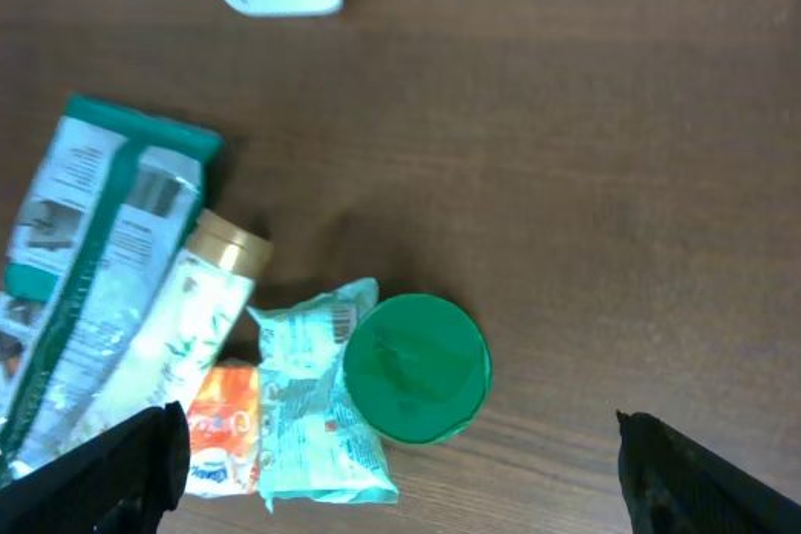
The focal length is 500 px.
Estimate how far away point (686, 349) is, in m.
0.278
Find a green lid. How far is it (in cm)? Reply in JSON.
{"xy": [415, 363], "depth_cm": 22.1}
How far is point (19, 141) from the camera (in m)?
0.395
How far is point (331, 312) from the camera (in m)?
0.291
